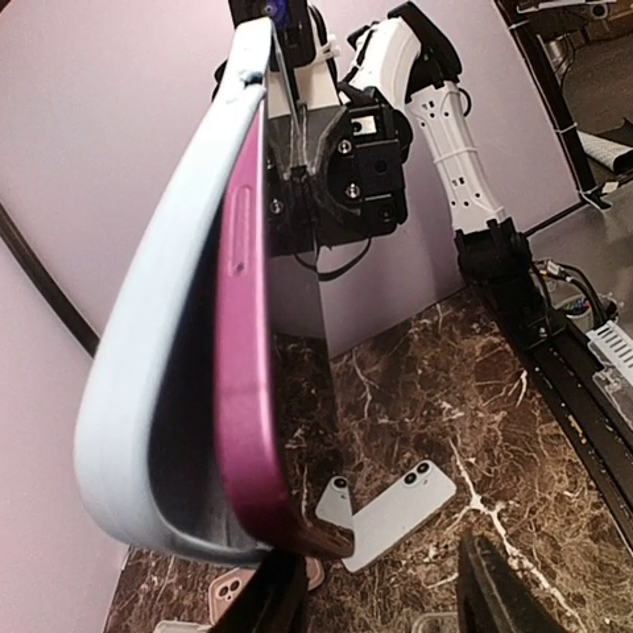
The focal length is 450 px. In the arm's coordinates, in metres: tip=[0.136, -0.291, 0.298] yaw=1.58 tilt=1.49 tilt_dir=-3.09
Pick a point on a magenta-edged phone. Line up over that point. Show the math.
Magenta-edged phone: at (278, 454)
Going straight down, the gripper lands at: (382, 558)
Gap right in the image ≈ 0.017 m (as if seen from straight overhead; perspective puts the point's pixel left of the landing spot)
Gap up in the image ≈ -0.020 m (as if seen from straight overhead; perspective puts the point's pixel above the landing spot)
Image right, in the arm's axes = (cos(yaw), sin(yaw)) = (cos(1.58), sin(1.58)) = (-0.009, 1.000)
Image up, in the arm's axes = (-sin(yaw), cos(yaw)) = (-1.000, -0.009)
Move = gap right × image right + gap up × image up = 0.017 × (-0.009, 1.000) + (-0.020) × (-1.000, -0.009) = (0.020, 0.017) m
New position = tip + move = (0.136, -0.291) + (0.020, 0.017) = (0.156, -0.274) m
Distance to move = √(0.020² + 0.017²) = 0.026 m
Lined up before the move (within 0.02 m)? 0.026 ≥ 0.02, so no
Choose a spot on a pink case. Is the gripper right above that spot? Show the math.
Pink case: at (248, 442)
Going straight down, the gripper lands at: (382, 558)
Gap right in the image ≈ 0.015 m (as if seen from straight overhead; perspective puts the point's pixel left of the landing spot)
Gap up in the image ≈ -0.020 m (as if seen from straight overhead; perspective puts the point's pixel above the landing spot)
Image right, in the arm's axes = (cos(yaw), sin(yaw)) = (cos(1.58), sin(1.58)) = (-0.009, 1.000)
Image up, in the arm's axes = (-sin(yaw), cos(yaw)) = (-1.000, -0.009)
Move = gap right × image right + gap up × image up = 0.015 × (-0.009, 1.000) + (-0.020) × (-1.000, -0.009) = (0.020, 0.015) m
New position = tip + move = (0.136, -0.291) + (0.020, 0.015) = (0.156, -0.276) m
Distance to move = √(0.020² + 0.015²) = 0.025 m
Lined up (within 0.02 m)? 0.025 ≥ 0.02, so no
